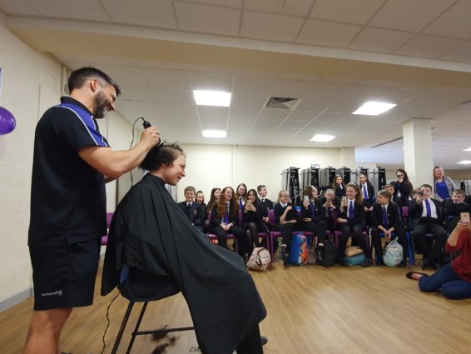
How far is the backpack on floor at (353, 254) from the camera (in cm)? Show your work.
Edge pixels: (344, 257), (365, 257)
Real size ≈ 32.5 cm
Size in pixels = 365 - 344 = 21 px
Focal length ≈ 270 px
Depth = focal length × real size / size in pixels = 270 × 32.5 / 21 = 417.9 cm
